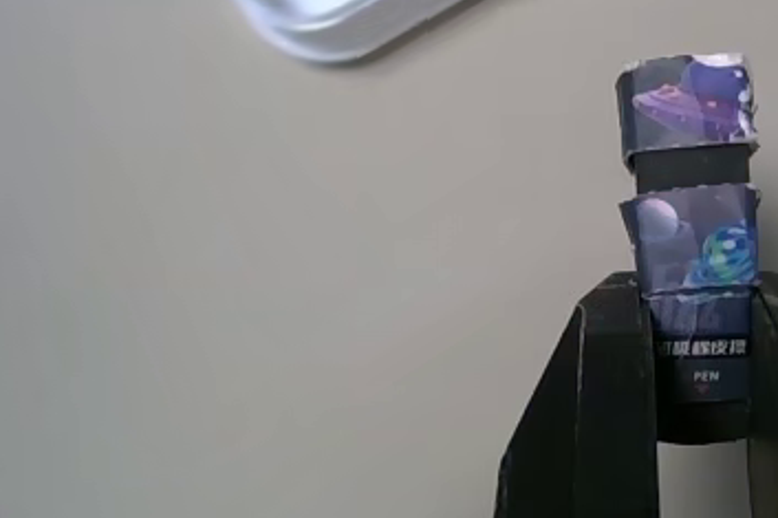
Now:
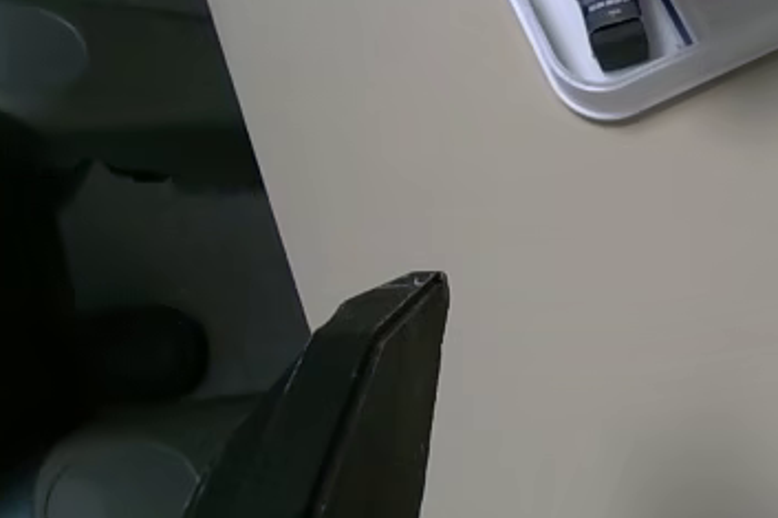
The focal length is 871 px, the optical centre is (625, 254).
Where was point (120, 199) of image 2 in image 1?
out of view
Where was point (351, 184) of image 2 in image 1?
out of view
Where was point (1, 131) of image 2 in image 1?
out of view
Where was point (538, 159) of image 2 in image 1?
[250, 123]
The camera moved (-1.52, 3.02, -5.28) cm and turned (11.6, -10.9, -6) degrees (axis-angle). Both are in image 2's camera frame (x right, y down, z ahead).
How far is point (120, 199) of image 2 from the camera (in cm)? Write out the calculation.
Match in image 1: out of view, so can't triangulate
Depth by eye: about 107.4 cm
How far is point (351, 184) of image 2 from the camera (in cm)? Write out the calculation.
Match in image 1: out of view, so can't triangulate
Depth by eye: about 24.2 cm
